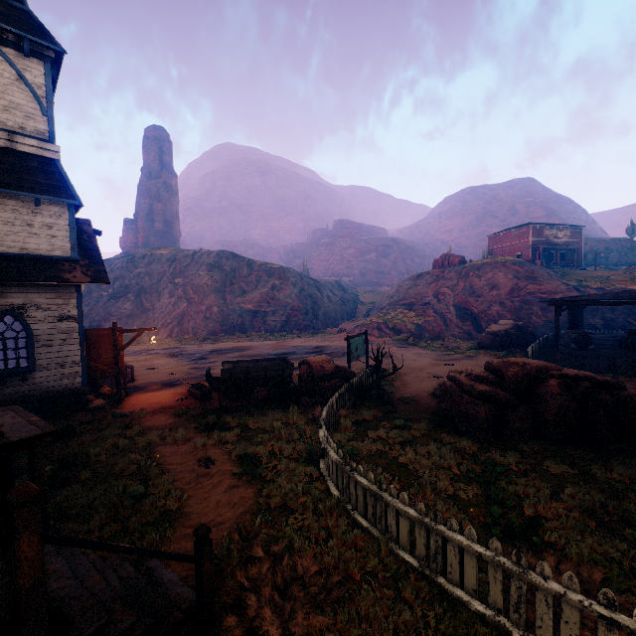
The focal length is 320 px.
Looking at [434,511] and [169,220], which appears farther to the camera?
[169,220]

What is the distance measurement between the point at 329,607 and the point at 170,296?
46.9 m

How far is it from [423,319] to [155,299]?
3765cm

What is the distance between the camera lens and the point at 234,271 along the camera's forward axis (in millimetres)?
48156

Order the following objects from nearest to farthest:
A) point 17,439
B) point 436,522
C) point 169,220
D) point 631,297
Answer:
1. point 17,439
2. point 436,522
3. point 631,297
4. point 169,220

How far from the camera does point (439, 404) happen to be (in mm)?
9875

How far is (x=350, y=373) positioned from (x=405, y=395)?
250cm

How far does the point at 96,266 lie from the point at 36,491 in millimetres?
12375

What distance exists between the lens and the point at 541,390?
866cm

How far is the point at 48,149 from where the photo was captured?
461 inches

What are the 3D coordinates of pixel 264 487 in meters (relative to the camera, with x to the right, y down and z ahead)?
(-1.13, 3.61, 6.78)

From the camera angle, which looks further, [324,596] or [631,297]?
[631,297]

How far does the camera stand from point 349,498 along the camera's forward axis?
5.99 meters

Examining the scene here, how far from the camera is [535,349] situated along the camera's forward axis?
67.1 ft

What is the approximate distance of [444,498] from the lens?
612 centimetres

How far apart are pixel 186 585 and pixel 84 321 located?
5004 cm

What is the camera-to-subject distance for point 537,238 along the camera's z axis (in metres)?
46.3

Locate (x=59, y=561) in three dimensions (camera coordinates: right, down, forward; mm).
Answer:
(-2768, 2609, 3400)

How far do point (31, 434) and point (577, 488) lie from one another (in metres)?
9.04

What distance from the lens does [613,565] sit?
14.6 ft

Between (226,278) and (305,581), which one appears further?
(226,278)

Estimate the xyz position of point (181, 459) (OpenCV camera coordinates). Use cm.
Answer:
(-351, 364, 818)

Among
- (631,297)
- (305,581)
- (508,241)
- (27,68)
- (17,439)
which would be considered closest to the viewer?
(17,439)
